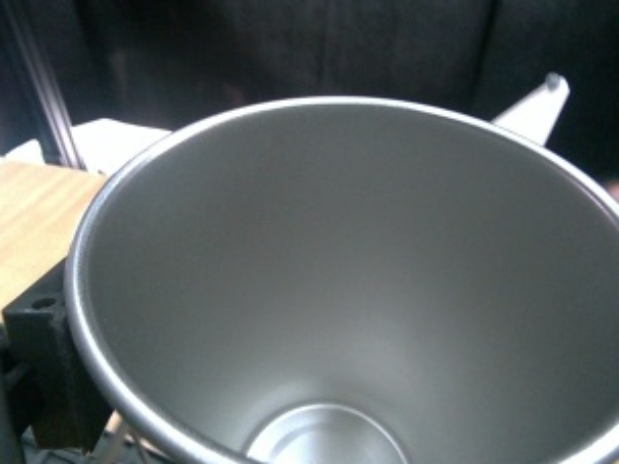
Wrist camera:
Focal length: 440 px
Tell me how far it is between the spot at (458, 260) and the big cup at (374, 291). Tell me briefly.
I get 0.8 inches.
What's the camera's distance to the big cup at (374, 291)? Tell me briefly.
Depth: 4.2 inches.
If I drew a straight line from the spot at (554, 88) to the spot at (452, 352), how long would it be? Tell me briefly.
Roughly 7.0 inches.
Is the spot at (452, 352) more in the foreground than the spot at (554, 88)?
Yep
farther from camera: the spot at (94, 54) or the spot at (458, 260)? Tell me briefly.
The spot at (94, 54), it's more distant.
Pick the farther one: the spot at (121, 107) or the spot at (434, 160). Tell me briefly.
The spot at (121, 107).
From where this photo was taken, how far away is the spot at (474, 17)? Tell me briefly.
It's 38.0 inches away.
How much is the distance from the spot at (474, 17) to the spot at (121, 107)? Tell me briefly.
It's about 40.5 inches.
